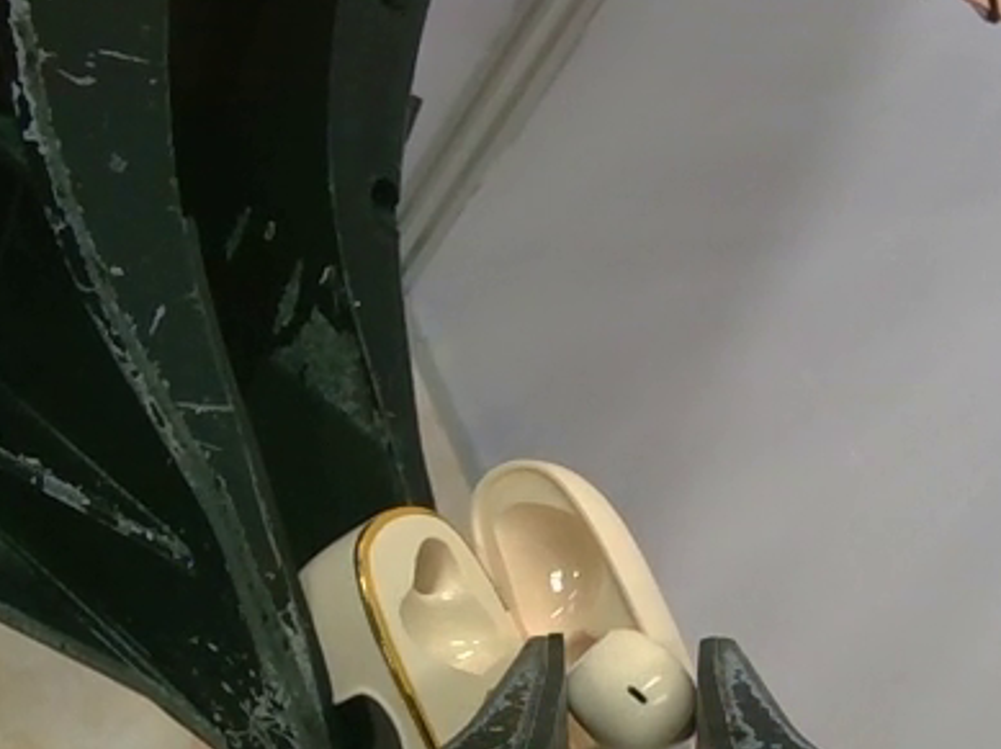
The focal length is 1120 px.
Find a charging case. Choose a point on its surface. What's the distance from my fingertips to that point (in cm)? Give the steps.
Where the fingertips would meet: pixel (639, 669), depth ≈ 14.9 cm
Charging case: pixel (431, 598), depth ≈ 15.0 cm
Ahead = object depth − fingertip depth = 15.0 − 14.9 = 0.1 cm
Right of the fingertips ≈ -2.8 cm
Down from the fingertips ≈ -0.9 cm
Straight-line distance = √(ahead² + right² + down²) = √(0.1² + (-2.8)² + (-0.9)²) = 2.9 cm
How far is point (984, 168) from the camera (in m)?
0.536
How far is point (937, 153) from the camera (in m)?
0.551
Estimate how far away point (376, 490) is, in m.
0.170
